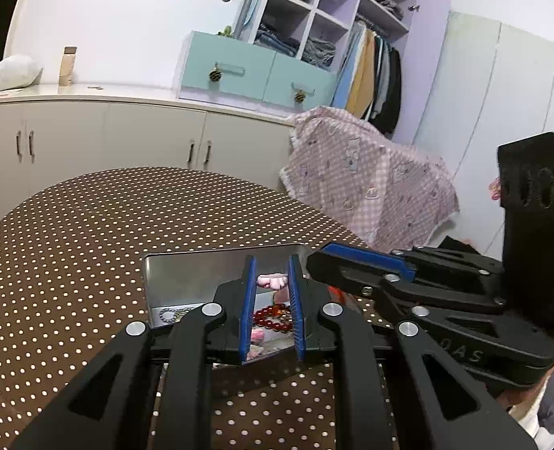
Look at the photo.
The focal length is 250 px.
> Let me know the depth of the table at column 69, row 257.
About 187mm.
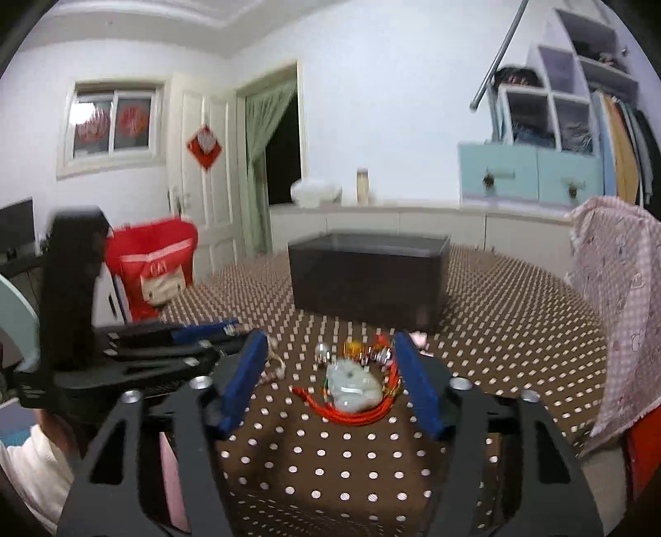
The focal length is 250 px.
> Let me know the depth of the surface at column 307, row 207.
About 1331mm.
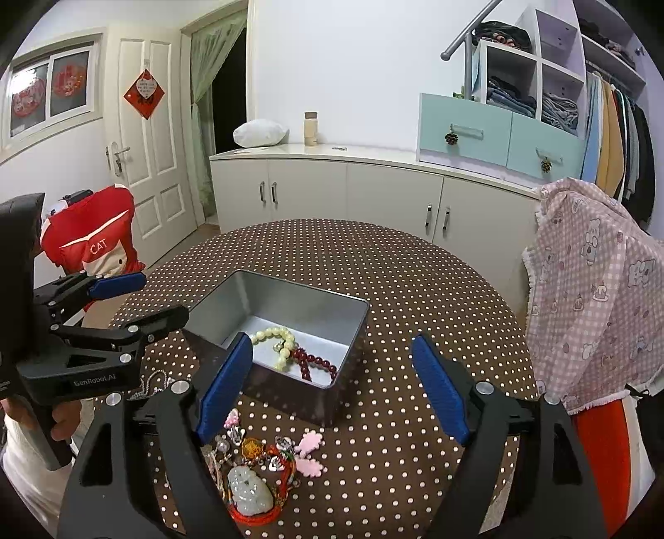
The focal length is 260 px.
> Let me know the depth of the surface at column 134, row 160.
About 1308mm.
